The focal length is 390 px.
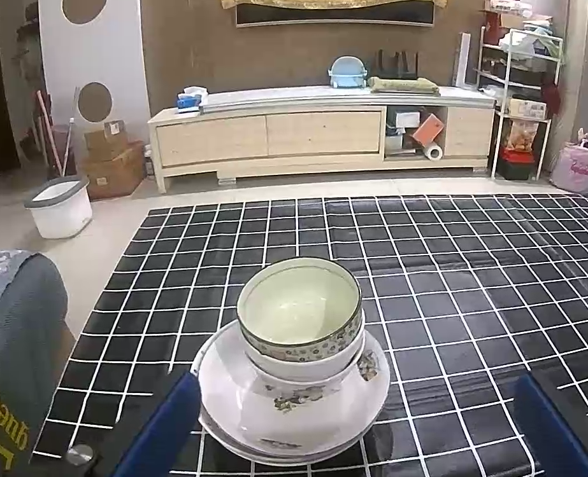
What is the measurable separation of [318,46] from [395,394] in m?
2.009

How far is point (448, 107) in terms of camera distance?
5.963 feet

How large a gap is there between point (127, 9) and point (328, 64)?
1.224 meters

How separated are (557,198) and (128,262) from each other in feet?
2.924

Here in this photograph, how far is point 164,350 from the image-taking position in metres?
0.444

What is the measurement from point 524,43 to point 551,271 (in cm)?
167.7

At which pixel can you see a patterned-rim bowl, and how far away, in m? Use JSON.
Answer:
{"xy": [299, 307], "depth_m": 0.318}

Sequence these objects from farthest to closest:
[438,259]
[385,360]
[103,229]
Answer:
1. [103,229]
2. [438,259]
3. [385,360]

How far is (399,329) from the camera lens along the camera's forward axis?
0.451 meters

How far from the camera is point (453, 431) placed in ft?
1.050

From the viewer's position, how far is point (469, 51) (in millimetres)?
1939

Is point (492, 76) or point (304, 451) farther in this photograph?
point (492, 76)

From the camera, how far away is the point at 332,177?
1.979 meters

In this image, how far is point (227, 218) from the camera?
717mm

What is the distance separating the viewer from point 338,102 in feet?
5.878

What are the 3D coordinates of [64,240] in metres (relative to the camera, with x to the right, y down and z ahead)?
(-1.096, -0.004, 1.623)

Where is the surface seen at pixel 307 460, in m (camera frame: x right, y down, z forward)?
(0.005, 0.173, 0.270)

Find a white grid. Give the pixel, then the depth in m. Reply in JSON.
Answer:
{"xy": [509, 278], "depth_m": 0.516}

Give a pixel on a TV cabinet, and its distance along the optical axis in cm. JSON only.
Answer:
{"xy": [318, 131], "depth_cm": 186.2}

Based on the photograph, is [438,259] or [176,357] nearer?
[176,357]

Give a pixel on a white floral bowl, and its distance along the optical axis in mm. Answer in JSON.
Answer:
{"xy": [308, 374], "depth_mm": 291}
